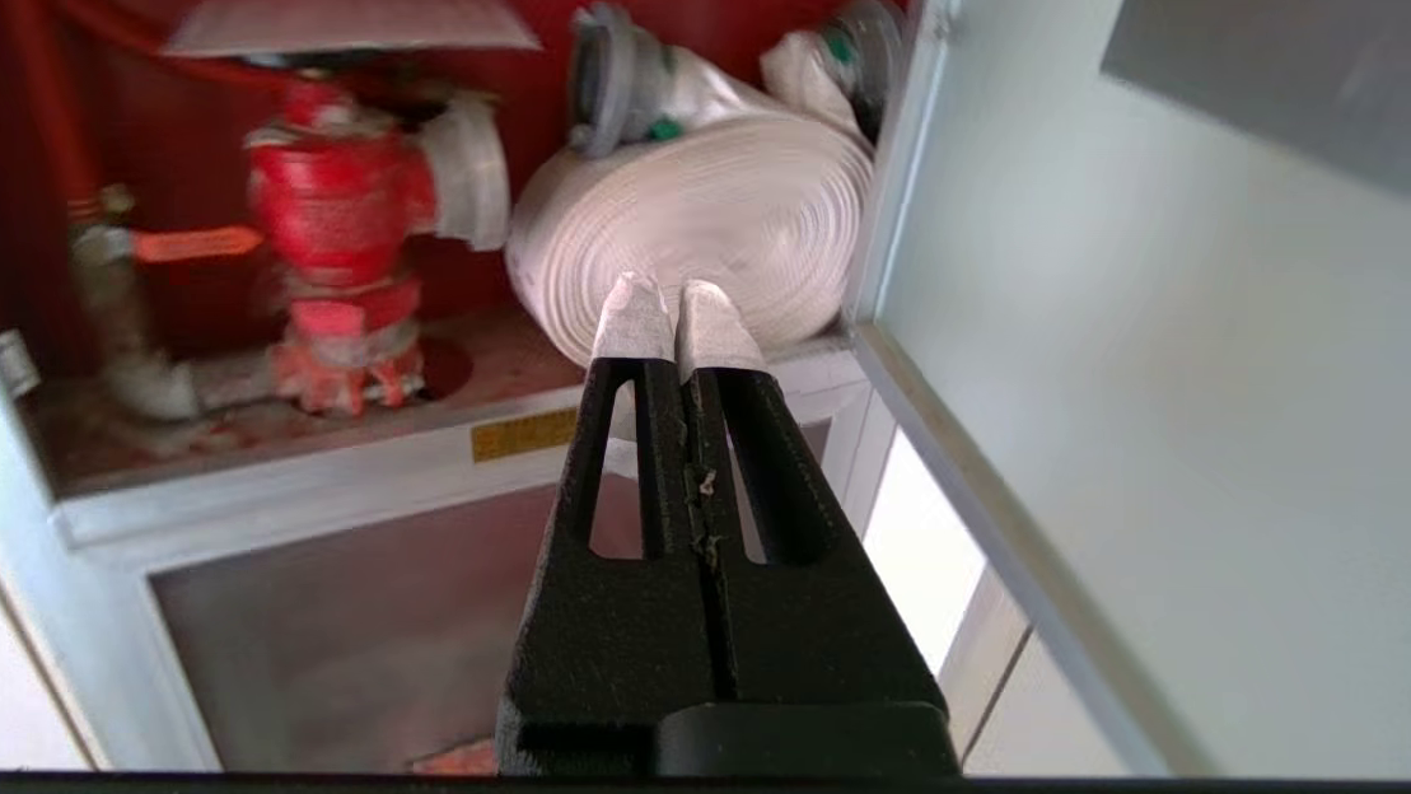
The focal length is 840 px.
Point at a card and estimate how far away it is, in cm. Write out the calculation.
Position in the image: (350, 22)
Opposite edges: (176, 28), (520, 17)
Size in pixels = sqrt((520 - 176)**2 + (28 - 17)**2) = 344 px
Physical size ~ 19.6 cm
Depth = focal length * physical size / size in pixels = 840 * 19.6 / 344 = 47.9 cm
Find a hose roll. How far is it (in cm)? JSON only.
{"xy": [699, 222], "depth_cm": 63.7}
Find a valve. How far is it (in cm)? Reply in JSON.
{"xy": [341, 209], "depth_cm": 52.9}
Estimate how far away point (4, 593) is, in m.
0.79
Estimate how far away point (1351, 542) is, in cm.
34.2
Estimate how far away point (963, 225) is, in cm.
56.3
